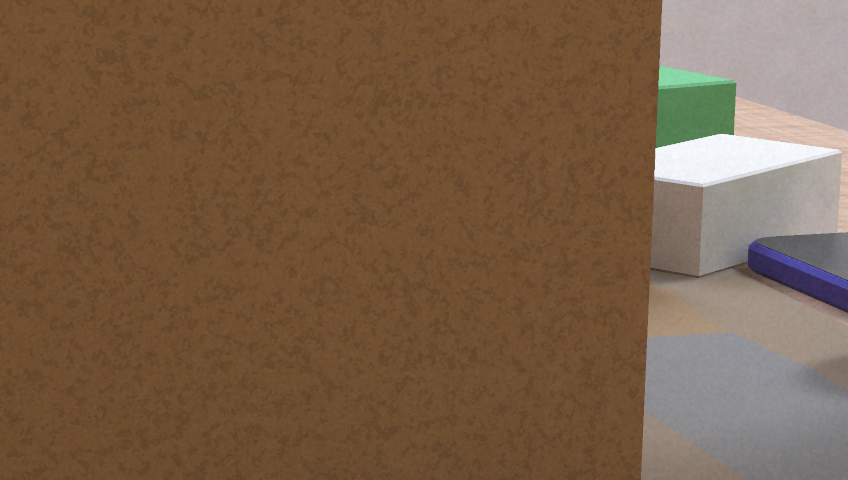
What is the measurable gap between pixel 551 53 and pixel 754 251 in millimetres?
311

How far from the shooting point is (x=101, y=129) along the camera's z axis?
387 millimetres

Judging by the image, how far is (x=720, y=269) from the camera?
0.707 metres

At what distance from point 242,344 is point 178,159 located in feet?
0.102

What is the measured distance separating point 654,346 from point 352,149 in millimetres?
237

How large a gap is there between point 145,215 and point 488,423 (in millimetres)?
66

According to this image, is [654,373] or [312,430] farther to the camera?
[654,373]

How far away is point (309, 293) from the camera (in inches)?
15.81

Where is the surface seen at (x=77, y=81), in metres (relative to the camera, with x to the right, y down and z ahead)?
(-0.052, -0.024, 0.385)

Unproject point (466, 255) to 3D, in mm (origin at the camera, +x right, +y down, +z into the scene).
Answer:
(7, 2, 407)

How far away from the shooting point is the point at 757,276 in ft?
2.313

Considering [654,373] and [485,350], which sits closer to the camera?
[485,350]

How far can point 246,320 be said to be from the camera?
15.73 inches

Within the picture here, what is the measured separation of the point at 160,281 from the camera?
1.295 feet

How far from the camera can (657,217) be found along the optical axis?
2.309ft

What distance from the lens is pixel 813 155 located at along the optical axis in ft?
2.440

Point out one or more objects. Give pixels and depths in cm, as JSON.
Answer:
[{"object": "box", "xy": [737, 199], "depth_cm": 70.9}]

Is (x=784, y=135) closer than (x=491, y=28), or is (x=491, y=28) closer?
(x=491, y=28)
